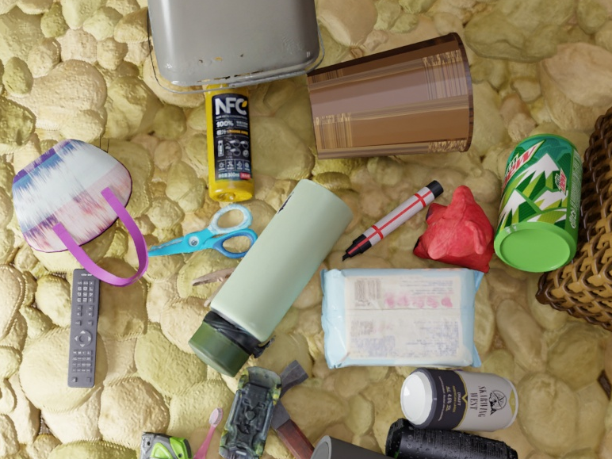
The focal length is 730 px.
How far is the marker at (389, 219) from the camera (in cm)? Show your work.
Edge pixels: (342, 258), (441, 185)
Physical size across the view ≈ 14.5 cm
Size in the image = √((441 − 342)² + (258 − 185)²) = 123 px
Depth = focal length × physical size / size in the image = 730 × 14.5 / 123 = 86.1 cm
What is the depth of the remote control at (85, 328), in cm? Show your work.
Edge pixels: (87, 271), (81, 388)
Physical size across the view ≈ 13.4 cm
Size in the image = √((87 − 81)² + (388 − 271)²) = 117 px
Depth = focal length × physical size / size in the image = 730 × 13.4 / 117 = 83.6 cm
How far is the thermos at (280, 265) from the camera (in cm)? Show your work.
Edge pixels: (328, 189), (210, 365)
Physical size across the view ≈ 23.8 cm
Size in the image = √((328 − 210)² + (365 − 189)²) = 212 px
Depth = focal length × physical size / size in the image = 730 × 23.8 / 212 = 82.0 cm
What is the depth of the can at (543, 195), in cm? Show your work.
Edge pixels: (546, 133), (532, 272)
Physical size across the view ≈ 15.4 cm
Size in the image = √((546 − 532)² + (272 − 133)²) = 140 px
Depth = focal length × physical size / size in the image = 730 × 15.4 / 140 = 80.3 cm
